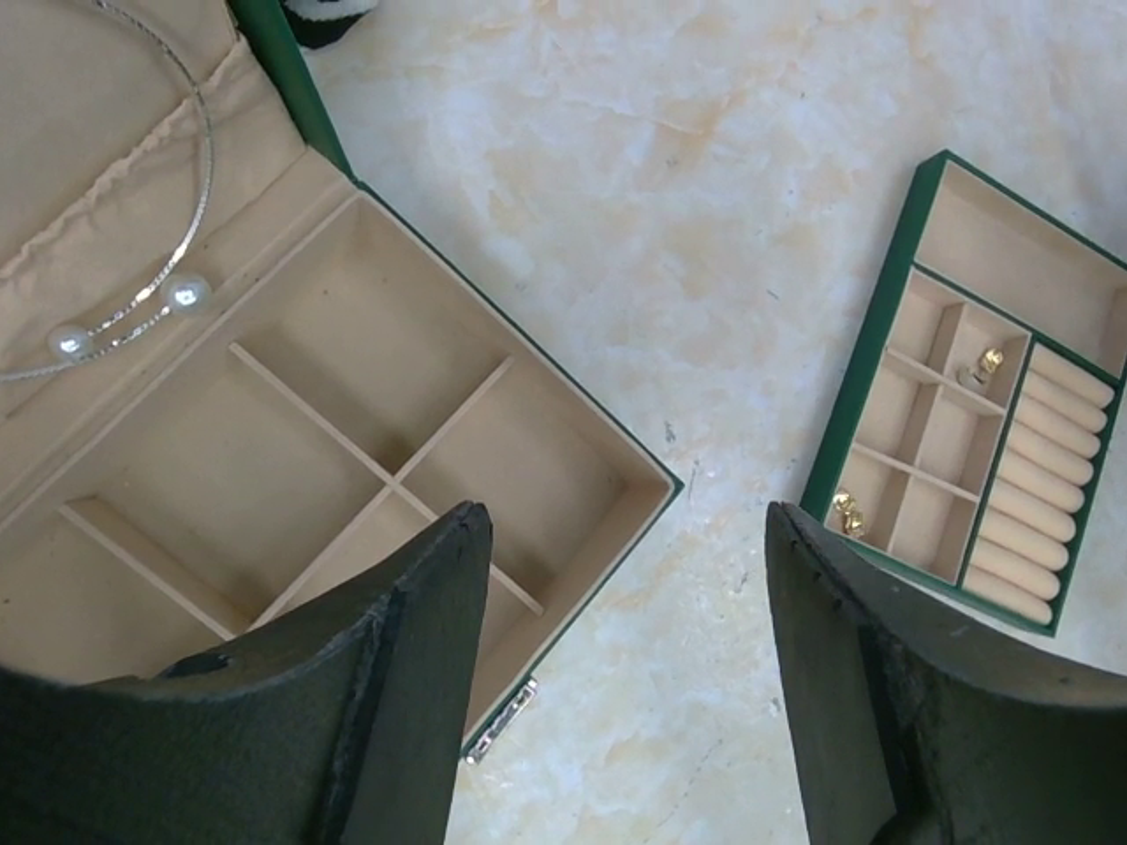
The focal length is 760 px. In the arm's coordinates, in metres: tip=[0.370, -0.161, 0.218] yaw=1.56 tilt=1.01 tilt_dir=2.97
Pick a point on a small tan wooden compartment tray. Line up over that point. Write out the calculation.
Small tan wooden compartment tray: at (972, 418)
Where the gripper would land: (510, 518)
Offset right in the image ≈ 0.252 m
Offset up in the image ≈ 0.057 m
Image right, in the arm's axes = (cos(yaw), sin(yaw)) = (cos(1.56), sin(1.56)) = (0.011, 1.000)
Image up, in the arm's axes = (-sin(yaw), cos(yaw)) = (-1.000, 0.011)
Move = offset right × image right + offset up × image up = 0.252 × (0.011, 1.000) + 0.057 × (-1.000, 0.011) = (-0.054, 0.253) m
Target = tip + move = (0.370, -0.161) + (-0.054, 0.253) = (0.316, 0.092) m
Length of the move = √((-0.054)² + 0.253²) = 0.259 m
Lined up before moving (within 0.02 m)? 0.259 ≥ 0.02, so no
